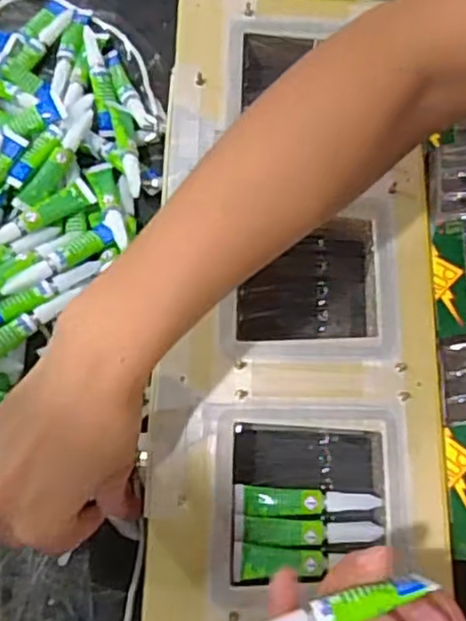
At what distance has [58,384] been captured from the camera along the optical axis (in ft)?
1.052

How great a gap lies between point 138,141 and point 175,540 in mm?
266

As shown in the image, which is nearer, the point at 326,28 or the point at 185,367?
the point at 185,367

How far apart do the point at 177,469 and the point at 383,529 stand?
120 millimetres

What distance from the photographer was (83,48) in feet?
1.638

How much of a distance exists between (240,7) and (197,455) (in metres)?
0.311

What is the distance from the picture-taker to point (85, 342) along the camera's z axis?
0.318 m

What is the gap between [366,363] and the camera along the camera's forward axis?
1.330 ft

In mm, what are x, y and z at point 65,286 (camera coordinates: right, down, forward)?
(-104, -15, 438)

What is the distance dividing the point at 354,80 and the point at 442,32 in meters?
0.044

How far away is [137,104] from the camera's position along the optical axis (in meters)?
0.487

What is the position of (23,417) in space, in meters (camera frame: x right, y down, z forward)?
(-0.097, 0.050, 0.331)

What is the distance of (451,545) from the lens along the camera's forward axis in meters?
0.374

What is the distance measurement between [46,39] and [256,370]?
294 mm

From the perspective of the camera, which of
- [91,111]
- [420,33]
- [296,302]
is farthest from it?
[91,111]

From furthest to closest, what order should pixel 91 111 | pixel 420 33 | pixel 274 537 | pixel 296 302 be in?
pixel 91 111, pixel 296 302, pixel 274 537, pixel 420 33

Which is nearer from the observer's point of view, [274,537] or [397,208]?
[274,537]

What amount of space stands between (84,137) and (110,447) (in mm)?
238

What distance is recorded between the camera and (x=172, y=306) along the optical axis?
321mm

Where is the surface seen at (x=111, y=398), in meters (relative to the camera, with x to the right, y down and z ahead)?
(-0.055, 0.040, 0.321)

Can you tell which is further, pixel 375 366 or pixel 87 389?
pixel 375 366

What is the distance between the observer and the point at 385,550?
0.375m

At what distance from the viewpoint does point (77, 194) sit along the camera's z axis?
458mm
